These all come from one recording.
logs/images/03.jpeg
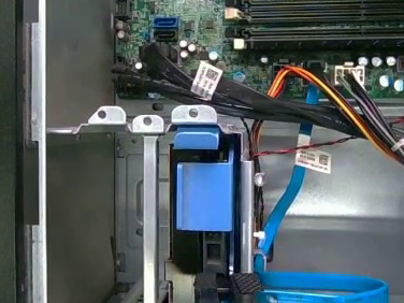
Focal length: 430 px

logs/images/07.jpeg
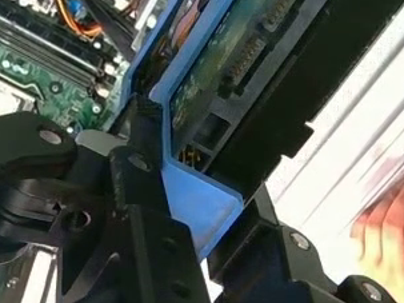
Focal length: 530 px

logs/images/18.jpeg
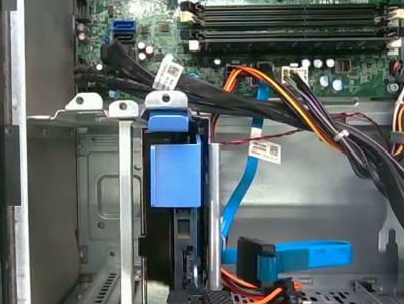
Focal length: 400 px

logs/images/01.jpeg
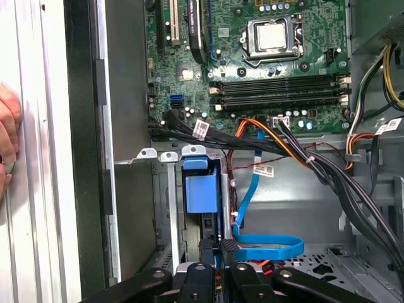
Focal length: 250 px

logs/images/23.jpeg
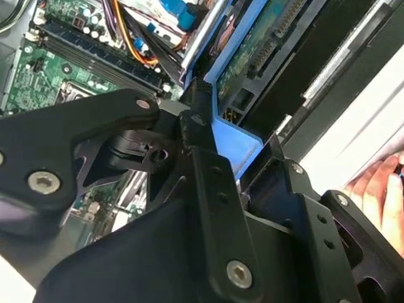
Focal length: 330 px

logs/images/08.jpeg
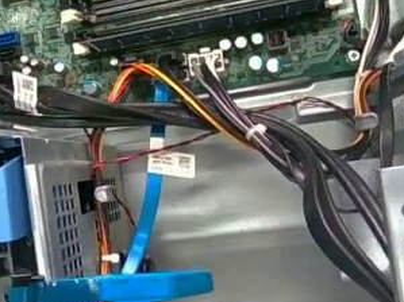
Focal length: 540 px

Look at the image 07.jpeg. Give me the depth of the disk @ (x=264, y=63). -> 12.2 cm or so.
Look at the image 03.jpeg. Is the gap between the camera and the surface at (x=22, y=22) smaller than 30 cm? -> Yep.
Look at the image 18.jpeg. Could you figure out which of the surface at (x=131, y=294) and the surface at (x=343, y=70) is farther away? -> The surface at (x=343, y=70), it's more distant.
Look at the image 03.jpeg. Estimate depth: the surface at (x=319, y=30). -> It's about 28.3 cm away.
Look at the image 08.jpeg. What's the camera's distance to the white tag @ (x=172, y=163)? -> Maybe 27.7 cm.
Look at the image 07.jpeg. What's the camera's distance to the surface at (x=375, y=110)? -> About 49.6 cm.
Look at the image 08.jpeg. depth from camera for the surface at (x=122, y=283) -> Around 15.9 cm.
